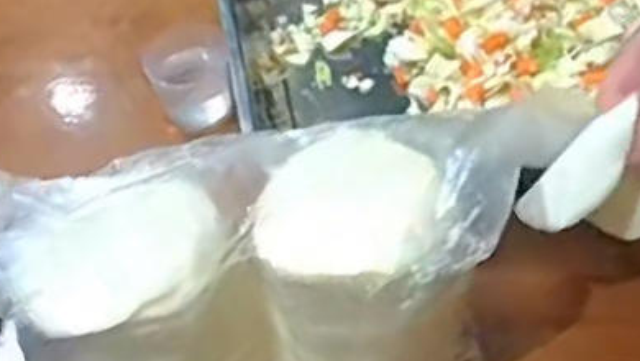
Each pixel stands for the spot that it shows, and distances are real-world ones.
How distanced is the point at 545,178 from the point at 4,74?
26.7cm

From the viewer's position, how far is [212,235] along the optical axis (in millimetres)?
321

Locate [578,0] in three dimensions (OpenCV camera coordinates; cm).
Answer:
(11.7, -8.1, 43.5)

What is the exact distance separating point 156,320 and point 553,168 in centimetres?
14.6

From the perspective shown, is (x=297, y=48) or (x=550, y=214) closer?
(x=550, y=214)

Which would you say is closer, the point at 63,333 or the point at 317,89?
the point at 63,333

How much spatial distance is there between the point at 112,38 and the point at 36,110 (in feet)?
0.183

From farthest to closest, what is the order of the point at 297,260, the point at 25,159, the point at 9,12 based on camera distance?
the point at 9,12 > the point at 25,159 > the point at 297,260

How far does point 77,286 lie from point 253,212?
0.062m

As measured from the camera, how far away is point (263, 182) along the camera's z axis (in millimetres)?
323

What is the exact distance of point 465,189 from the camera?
30.1 cm

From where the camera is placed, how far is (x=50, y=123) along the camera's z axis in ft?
1.477

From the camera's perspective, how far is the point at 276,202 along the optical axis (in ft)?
1.050

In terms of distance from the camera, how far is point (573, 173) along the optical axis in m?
0.334

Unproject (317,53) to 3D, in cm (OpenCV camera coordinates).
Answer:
(-0.1, -6.1, 46.4)

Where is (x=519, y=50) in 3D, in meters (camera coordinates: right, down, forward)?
(0.090, -0.059, 0.433)

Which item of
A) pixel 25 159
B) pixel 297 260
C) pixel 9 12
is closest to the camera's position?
pixel 297 260

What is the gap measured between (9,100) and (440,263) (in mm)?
248

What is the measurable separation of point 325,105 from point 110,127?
3.88 inches

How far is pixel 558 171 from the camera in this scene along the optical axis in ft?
1.110

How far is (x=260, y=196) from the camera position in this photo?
1.054 feet

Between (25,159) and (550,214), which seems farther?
(25,159)

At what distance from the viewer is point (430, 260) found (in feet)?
0.987
